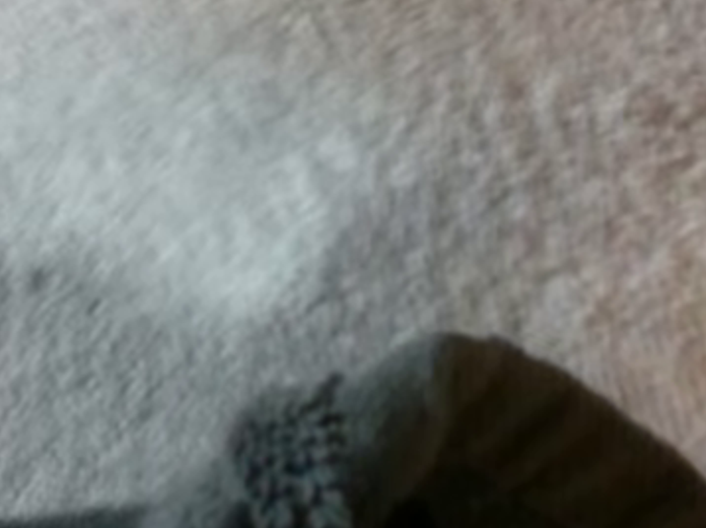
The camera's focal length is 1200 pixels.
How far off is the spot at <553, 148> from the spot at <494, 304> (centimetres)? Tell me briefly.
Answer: I get 2.8 cm.
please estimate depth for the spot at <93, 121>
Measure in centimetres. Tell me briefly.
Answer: About 22.6 cm from the camera.
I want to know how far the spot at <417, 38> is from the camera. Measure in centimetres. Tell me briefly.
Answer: Estimated at 20.2 cm.
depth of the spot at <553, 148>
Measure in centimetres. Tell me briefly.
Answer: That's 19.7 cm.
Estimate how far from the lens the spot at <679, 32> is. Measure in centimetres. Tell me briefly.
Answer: About 18.8 cm.
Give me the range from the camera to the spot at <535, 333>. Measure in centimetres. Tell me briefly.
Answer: Maybe 20.3 cm.
